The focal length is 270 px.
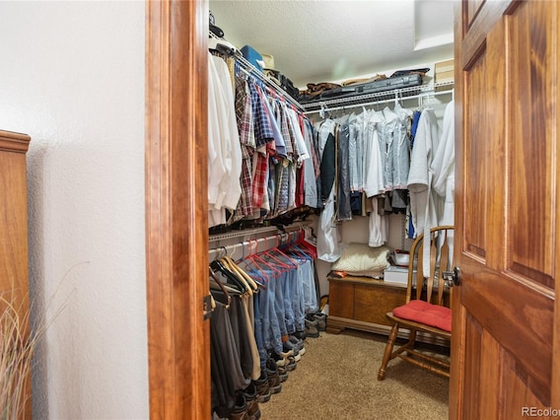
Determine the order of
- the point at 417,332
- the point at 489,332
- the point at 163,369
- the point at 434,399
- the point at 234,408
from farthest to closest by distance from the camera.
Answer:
1. the point at 417,332
2. the point at 434,399
3. the point at 234,408
4. the point at 489,332
5. the point at 163,369

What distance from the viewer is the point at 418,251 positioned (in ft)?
6.87

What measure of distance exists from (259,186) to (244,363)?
92cm

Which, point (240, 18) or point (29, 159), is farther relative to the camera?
point (240, 18)

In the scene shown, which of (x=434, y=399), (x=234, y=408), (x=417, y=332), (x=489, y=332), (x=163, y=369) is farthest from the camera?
(x=417, y=332)

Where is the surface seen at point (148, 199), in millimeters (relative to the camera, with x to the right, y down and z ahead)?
(-272, -21, 553)

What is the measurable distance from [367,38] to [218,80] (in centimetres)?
154

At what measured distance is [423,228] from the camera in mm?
2161

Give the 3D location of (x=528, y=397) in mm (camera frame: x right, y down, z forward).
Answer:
(448, 339, 510)

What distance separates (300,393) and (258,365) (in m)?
0.43

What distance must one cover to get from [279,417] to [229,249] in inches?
36.8

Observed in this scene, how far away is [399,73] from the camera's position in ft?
7.72

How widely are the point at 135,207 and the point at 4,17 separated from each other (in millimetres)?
766

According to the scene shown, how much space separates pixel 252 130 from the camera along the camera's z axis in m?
1.40

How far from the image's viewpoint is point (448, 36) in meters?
2.19

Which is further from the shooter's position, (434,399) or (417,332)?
(417,332)

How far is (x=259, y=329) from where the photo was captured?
1.57 m

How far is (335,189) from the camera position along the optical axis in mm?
2464

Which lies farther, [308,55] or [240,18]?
[308,55]

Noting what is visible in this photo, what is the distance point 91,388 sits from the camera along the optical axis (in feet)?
2.14

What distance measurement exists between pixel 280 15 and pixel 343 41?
0.59m

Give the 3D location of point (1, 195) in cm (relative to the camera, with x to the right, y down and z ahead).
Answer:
(-67, -3, 63)

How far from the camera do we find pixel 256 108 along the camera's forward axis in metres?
1.49
